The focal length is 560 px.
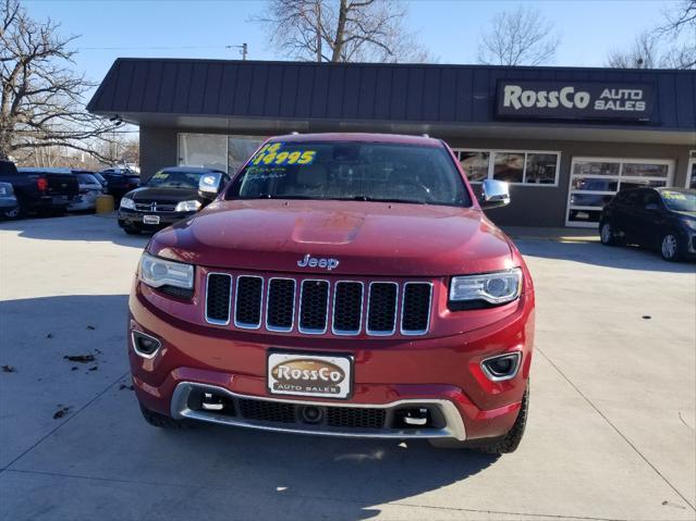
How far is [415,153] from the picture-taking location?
413 cm

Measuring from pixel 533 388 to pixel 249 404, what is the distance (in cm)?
242

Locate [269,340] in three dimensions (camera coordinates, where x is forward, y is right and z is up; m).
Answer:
(2.42, -0.34, -0.35)

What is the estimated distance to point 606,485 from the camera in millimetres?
2867

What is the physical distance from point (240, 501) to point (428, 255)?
1.44 m

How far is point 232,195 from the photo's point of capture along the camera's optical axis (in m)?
3.83

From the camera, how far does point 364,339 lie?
2393 mm

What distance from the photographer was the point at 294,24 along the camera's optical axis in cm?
3497

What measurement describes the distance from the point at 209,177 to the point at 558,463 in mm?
3122

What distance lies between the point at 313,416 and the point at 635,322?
508 cm

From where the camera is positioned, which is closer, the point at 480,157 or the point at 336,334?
the point at 336,334

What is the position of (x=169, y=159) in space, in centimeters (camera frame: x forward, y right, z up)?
(1807, -573, 325)

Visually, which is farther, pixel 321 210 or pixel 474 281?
pixel 321 210

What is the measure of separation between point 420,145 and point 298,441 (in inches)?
91.6

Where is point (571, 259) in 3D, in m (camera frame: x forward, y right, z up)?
(11.31, 4.48, 0.02)

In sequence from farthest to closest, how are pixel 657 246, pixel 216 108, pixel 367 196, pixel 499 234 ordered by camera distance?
pixel 216 108 > pixel 657 246 > pixel 367 196 > pixel 499 234

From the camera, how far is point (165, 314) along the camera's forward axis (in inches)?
101

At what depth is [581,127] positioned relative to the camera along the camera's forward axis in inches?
568

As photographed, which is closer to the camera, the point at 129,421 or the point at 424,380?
the point at 424,380

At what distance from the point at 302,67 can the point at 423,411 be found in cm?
1402

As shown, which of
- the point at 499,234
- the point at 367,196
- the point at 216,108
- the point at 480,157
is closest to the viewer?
the point at 499,234

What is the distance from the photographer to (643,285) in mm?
8700

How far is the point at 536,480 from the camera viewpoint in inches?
114
